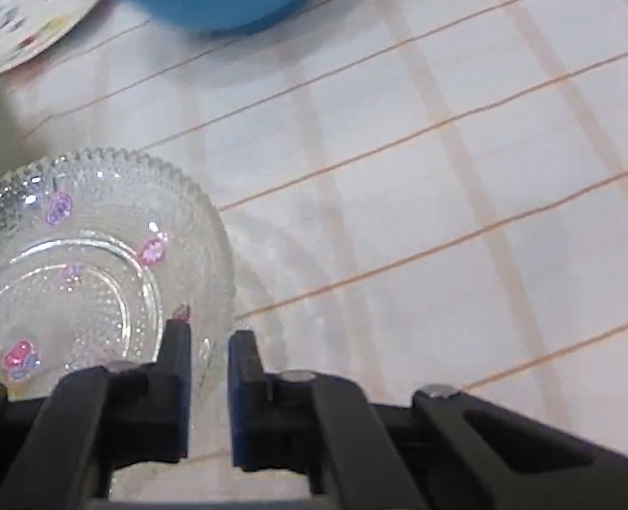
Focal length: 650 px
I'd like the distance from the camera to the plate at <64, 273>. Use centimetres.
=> 17.6 cm
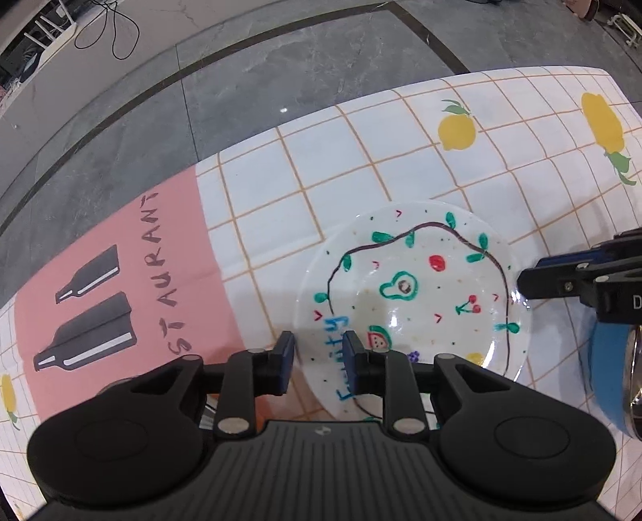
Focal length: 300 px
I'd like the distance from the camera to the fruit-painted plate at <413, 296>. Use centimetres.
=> 17.5 cm
